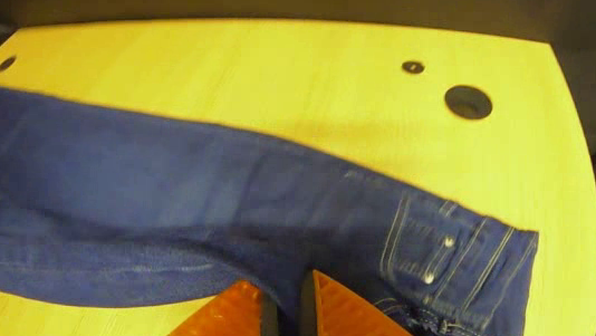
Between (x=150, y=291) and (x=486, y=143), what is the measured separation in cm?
30.1

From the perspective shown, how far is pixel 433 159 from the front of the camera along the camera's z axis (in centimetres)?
28.9

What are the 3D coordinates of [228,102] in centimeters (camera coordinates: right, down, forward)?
(-6.8, -7.2, 34.0)

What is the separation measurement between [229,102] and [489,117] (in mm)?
256

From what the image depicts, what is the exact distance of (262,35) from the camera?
40.2cm

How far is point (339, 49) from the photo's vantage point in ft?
1.252

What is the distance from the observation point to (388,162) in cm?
29.0

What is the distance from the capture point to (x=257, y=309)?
11.7 centimetres

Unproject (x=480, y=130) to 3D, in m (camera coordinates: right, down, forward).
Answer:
(0.170, -0.035, 0.301)

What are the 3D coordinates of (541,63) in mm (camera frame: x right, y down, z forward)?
(304, -132, 349)

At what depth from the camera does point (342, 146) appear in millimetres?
303

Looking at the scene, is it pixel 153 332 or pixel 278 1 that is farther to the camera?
pixel 278 1

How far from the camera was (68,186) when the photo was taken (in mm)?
266

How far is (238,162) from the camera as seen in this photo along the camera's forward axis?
27.6 cm

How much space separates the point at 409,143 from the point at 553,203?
0.147 meters

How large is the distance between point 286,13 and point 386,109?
0.661 ft

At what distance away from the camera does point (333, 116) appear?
0.323m

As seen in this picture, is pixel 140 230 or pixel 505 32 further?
pixel 505 32

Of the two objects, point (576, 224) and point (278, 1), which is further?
point (278, 1)

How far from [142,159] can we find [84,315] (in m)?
0.156

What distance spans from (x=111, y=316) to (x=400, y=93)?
1.106ft
